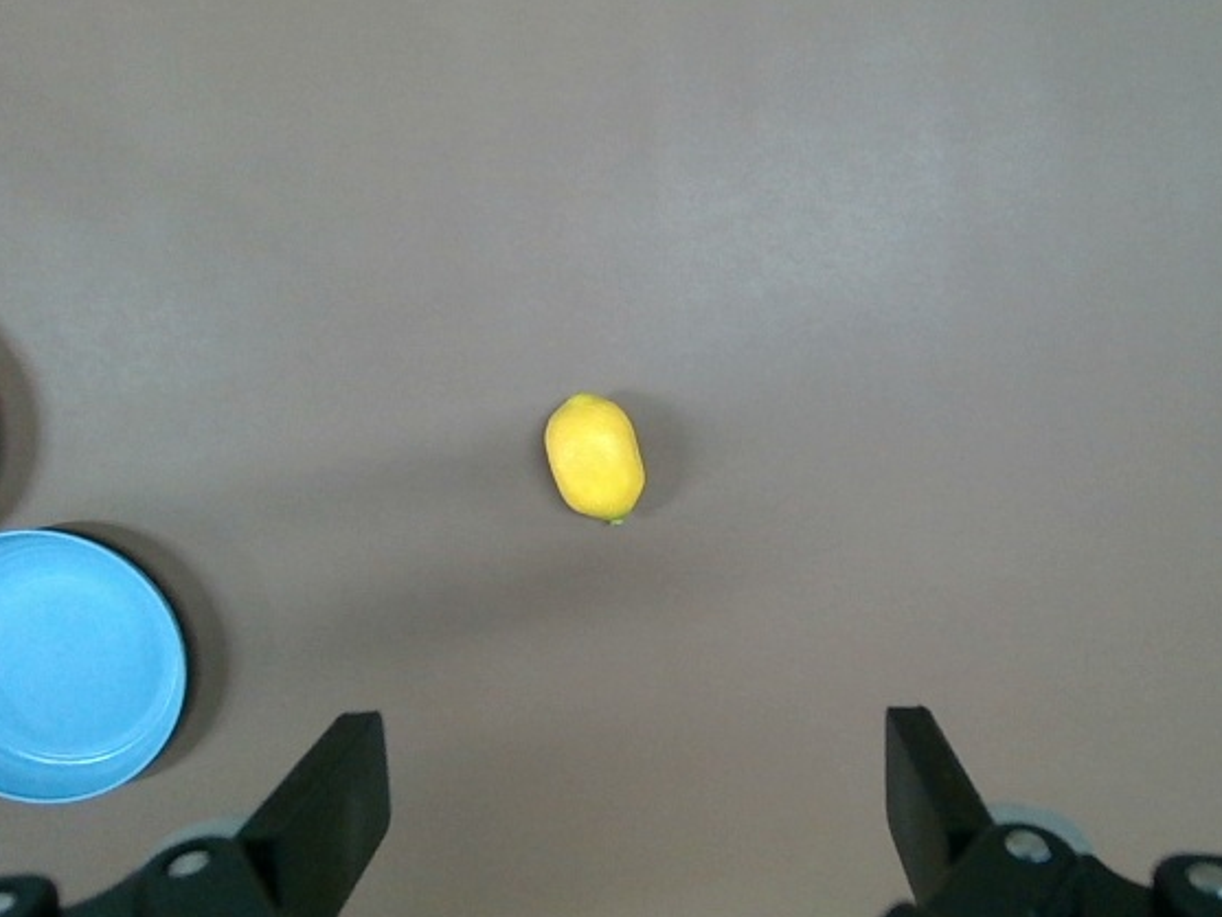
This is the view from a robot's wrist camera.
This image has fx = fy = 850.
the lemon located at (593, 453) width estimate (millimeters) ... 58
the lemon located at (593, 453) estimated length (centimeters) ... 8.9
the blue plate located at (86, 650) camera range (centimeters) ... 60.3
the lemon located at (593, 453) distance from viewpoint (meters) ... 0.545
